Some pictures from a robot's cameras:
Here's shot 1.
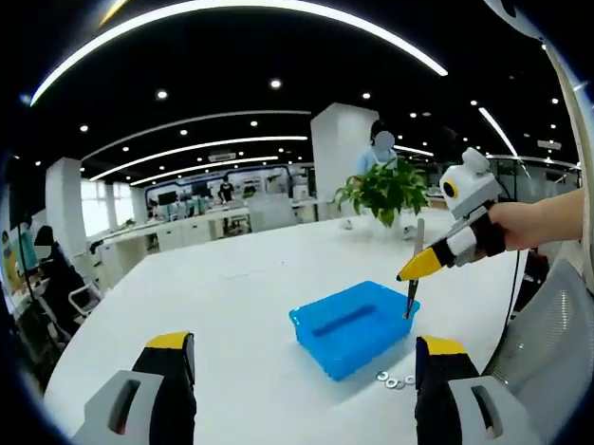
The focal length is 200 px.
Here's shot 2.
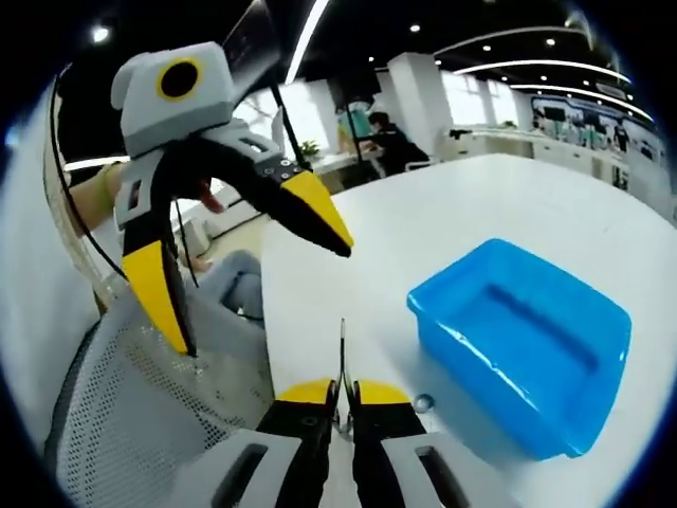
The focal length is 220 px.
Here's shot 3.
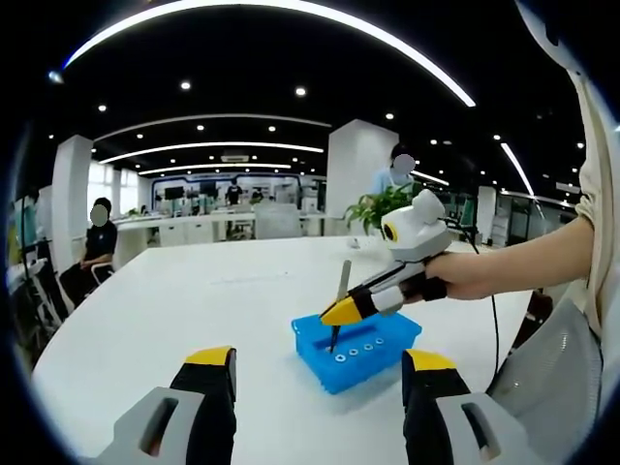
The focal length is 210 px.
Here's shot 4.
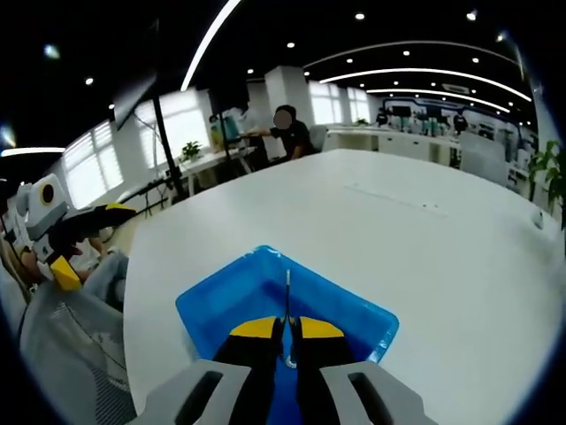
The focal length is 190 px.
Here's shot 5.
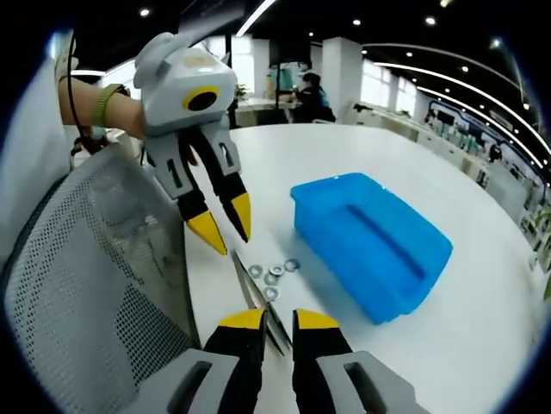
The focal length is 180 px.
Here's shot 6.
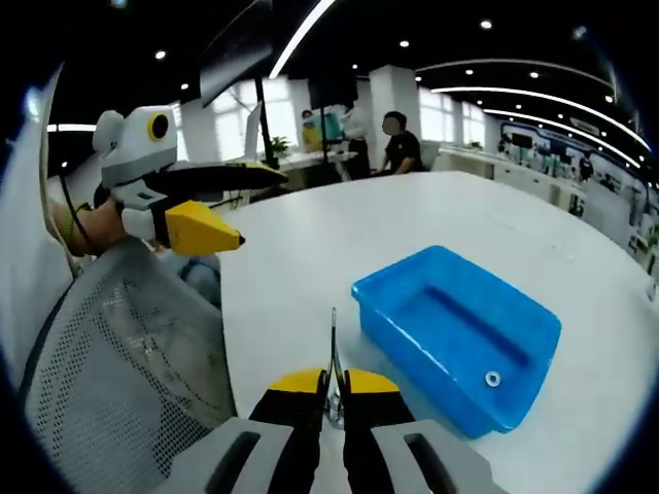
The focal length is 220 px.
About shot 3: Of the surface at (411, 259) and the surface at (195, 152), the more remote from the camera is the surface at (195, 152).
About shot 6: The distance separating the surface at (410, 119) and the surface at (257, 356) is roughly 407.8 cm.
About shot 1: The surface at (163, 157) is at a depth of 449.0 cm.
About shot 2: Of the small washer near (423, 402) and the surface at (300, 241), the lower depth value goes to the small washer near (423, 402).
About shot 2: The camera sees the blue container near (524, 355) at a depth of 12.5 cm.
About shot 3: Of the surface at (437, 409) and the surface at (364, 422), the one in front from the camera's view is the surface at (437, 409).
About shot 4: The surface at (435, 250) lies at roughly 21.9 cm from the camera.
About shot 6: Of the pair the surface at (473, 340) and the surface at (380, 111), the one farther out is the surface at (380, 111).
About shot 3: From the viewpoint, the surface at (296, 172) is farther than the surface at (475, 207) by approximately 368.8 cm.
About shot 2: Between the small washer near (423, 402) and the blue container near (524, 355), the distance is 9.1 cm.
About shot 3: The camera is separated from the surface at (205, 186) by 461.6 cm.
